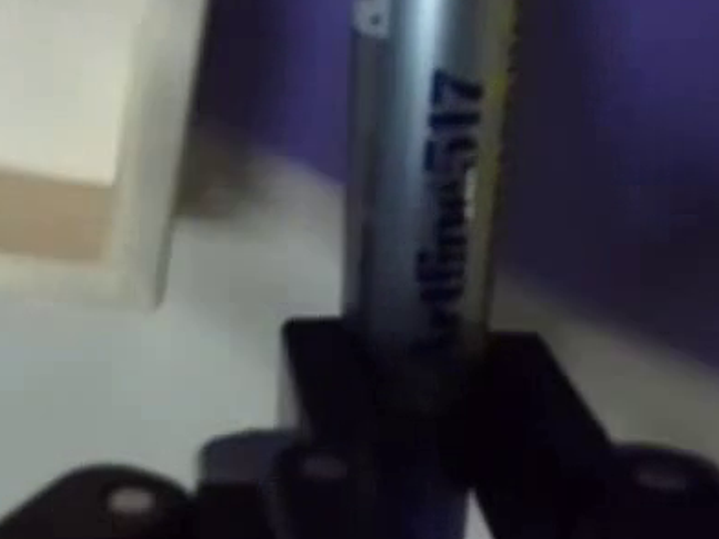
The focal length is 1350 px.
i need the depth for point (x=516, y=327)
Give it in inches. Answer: I'd estimate 8.6 in.
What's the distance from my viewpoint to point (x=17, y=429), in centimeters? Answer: Point (x=17, y=429) sits about 22.7 cm away.
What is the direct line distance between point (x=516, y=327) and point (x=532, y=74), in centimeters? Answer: About 4.3 cm apart.
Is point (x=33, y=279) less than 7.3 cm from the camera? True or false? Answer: False
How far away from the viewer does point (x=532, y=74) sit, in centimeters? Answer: Somewhere near 19.7 cm.
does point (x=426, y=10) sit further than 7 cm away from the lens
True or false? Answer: True
